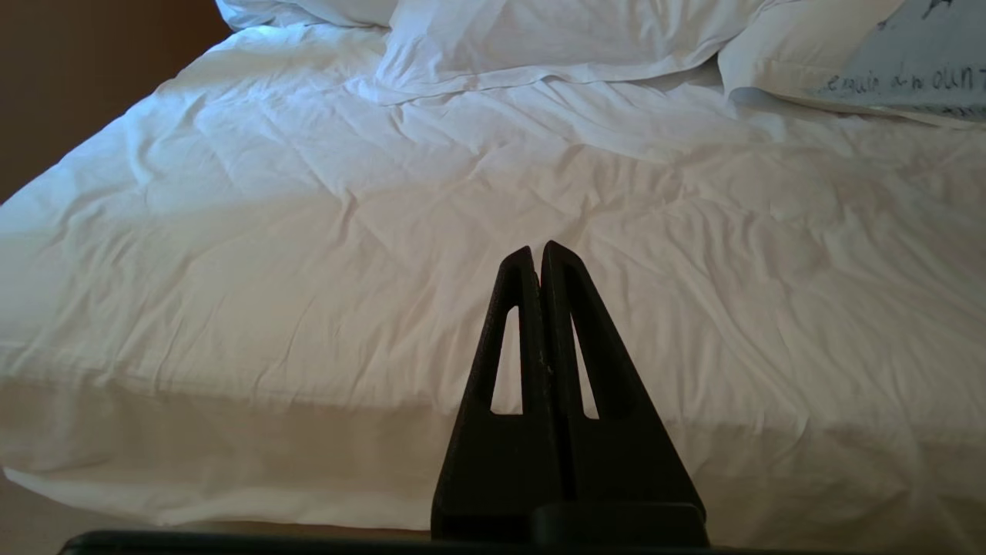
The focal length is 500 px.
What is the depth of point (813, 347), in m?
0.495
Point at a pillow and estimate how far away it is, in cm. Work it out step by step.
Position in the image: (467, 45)
Endpoints: (387, 51), (716, 51)
Size in pixels = 716 − 387 = 329 px
Physical size ≈ 62.3 cm
Distance from the camera = focal length × physical size / size in pixels = 500 × 62.3 / 329 = 94.7 cm
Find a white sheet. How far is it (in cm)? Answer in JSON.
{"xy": [255, 247], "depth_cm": 61.8}
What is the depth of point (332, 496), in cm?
60.9
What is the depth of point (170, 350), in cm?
53.0
